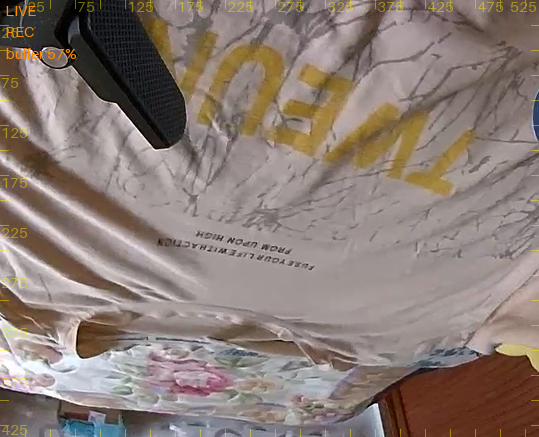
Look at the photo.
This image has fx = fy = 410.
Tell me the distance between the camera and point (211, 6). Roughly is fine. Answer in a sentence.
I'd estimate 0.21 meters.

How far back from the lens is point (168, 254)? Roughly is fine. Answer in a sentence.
I'd say 0.35 meters.

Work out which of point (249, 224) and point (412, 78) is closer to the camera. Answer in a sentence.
Point (412, 78) sits closer.

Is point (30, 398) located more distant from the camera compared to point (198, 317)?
yes

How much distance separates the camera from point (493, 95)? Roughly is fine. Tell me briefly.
Somewhere near 0.25 meters.

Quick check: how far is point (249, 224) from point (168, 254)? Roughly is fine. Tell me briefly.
Just about 0.08 meters.

